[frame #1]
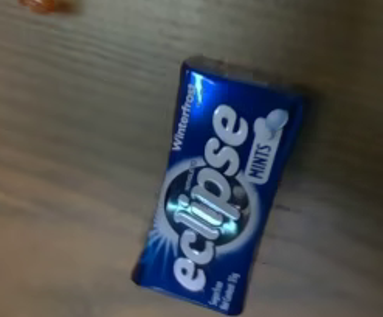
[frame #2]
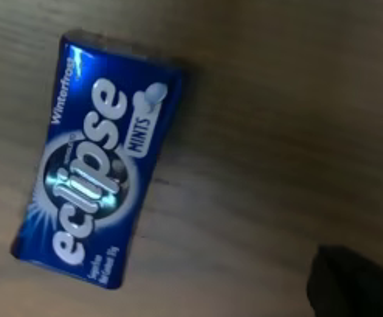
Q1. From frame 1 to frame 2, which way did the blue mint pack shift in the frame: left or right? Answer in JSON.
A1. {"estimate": "left"}

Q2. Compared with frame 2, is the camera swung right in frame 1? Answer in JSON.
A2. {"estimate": "no"}

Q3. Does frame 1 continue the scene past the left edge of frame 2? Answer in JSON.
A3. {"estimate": "yes"}

